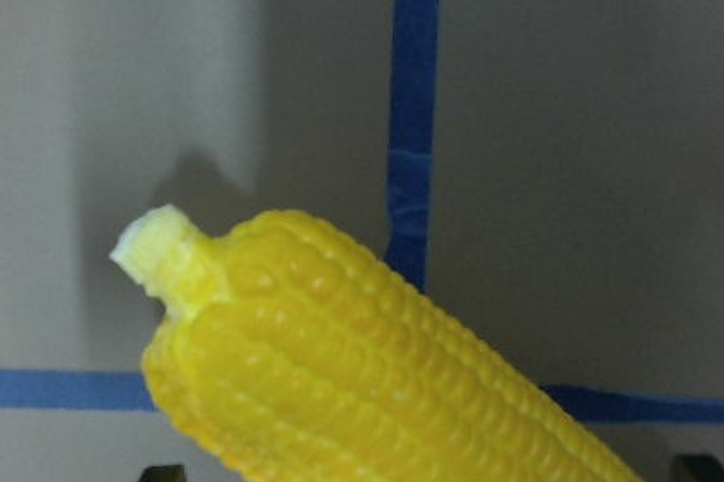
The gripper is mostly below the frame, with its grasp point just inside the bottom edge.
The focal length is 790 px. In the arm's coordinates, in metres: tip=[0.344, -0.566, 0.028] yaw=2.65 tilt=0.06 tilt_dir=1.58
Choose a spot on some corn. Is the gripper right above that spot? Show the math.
Corn: pixel (297, 358)
Spot straight below the gripper: (422, 478)
Error right in the picture ~ -0.023 m
Error up in the picture ~ 0.031 m
Picture right, in the arm's axes = (cos(yaw), sin(yaw)) = (cos(2.65), sin(2.65)) = (-0.882, 0.472)
Picture up, in the arm's axes = (-sin(yaw), cos(yaw)) = (-0.472, -0.882)
Move = error right * picture right + error up * picture up = -0.023 * (-0.882, 0.472) + 0.031 * (-0.472, -0.882) = (0.006, -0.038) m
Target = tip + move = (0.344, -0.566) + (0.006, -0.038) = (0.350, -0.604) m
Distance to move = sqrt(0.006**2 + (-0.038)**2) = 0.038 m
Lined up (within 0.02 m)? 0.038 >= 0.02, so no
